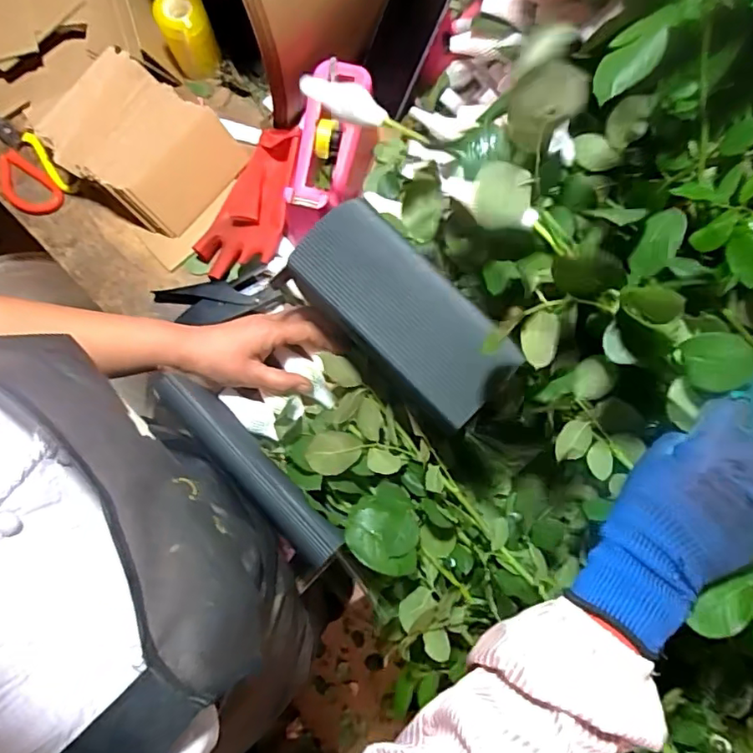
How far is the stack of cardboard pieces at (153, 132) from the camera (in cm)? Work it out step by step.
Edge pixels: (70, 88), (221, 194)
True span ~ 23.0 cm
Apparent span = sqrt((221 - 70)**2 + (194 - 88)**2) = 184 px
Focal length ~ 560 px
Distance from the camera = focal length * true span / apparent span = 560 * 23.0 / 184 = 70.0 cm
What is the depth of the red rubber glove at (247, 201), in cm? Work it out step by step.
Edge pixels: (299, 131), (210, 279)
True span ~ 21.4 cm
Apparent span = sqrt((299 - 210)**2 + (279 - 131)**2) = 173 px
Distance from the camera = focal length * true span / apparent span = 560 * 21.4 / 173 = 69.3 cm
